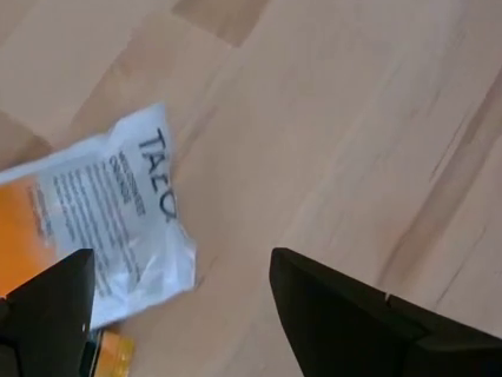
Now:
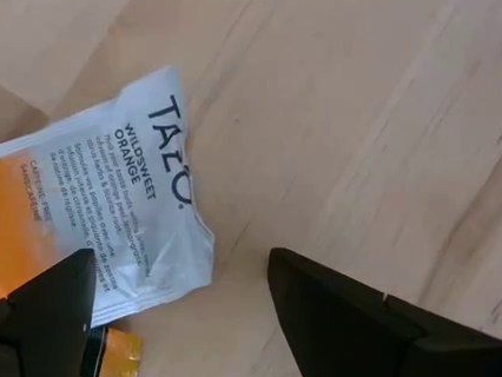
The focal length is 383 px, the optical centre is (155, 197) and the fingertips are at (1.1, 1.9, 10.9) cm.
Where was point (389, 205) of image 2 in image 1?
[344, 226]
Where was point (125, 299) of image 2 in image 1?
[118, 304]
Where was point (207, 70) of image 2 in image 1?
[191, 108]
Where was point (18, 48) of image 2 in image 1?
[25, 85]
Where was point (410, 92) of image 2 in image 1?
[361, 133]
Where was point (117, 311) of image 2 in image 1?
[111, 314]
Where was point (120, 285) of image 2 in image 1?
[114, 291]
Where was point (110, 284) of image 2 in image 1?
[105, 291]
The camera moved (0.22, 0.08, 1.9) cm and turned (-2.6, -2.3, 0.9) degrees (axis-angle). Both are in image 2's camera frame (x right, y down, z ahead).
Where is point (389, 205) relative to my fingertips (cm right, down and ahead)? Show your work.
Same point in image 1: (344, 226)
Lens distortion: small
Corrected for the turn = (344, 226) rotated by (2.6, 2.3, -0.9) degrees = (363, 206)
Parallax in x = 363 - 389 = -26 px
Pixels from centre = 363 - 155 = 208 px
Depth = (focal length × move right - pixels from centre × move ahead) / parallax = (383 × 0.22 - 208 × 1.9) / (-26) = (84.26 - 395.2) / (-26) = -310.94 / (-26) = 12.0 cm
Right of the camera = (x - centre x) × depth / focal length = (389 - 155) × 12.0 / 383 = 7.3 cm
Down from the camera = (y - centre y) × depth / focal length = (205 - 197) × 12.0 / 383 = 0.3 cm
From the fingertips = (right, down, depth) - fingertips = (7.3, 0.3, 12.0) - (1.1, 1.9, 10.9) = (6.2, -1.6, 1.1) cm
If I closed now, would that point be between the fingertips? no
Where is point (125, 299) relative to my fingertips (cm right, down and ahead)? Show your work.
Same point in image 1: (118, 304)
Lens distortion: small
Corrected for the turn = (118, 304) rotated by (2.6, 2.3, -0.9) degrees = (135, 286)
Parallax in y = 286 - 299 = -13 px
Pixels from centre = 286 - 197 = 89 px
Depth = (focal length × move down - pixels from centre × move ahead) / parallax = (383 × 0.08 - 89 × 1.9) / (-13) = (30.64 - 169.1) / (-13) = -138.46 / (-13) = 10.7 cm
Right of the camera = (x - centre x) × depth / focal length = (125 - 155) × 10.7 / 383 = -0.8 cm
Down from the camera = (y - centre y) × depth / focal length = (299 - 197) × 10.7 / 383 = 2.8 cm
From the fingertips = (right, down, depth) - fingertips = (-0.8, 2.8, 10.7) - (1.1, 1.9, 10.9) = (-1.9, 0.9, -0.2) cm
If I closed now, would that point be between the fingertips? yes
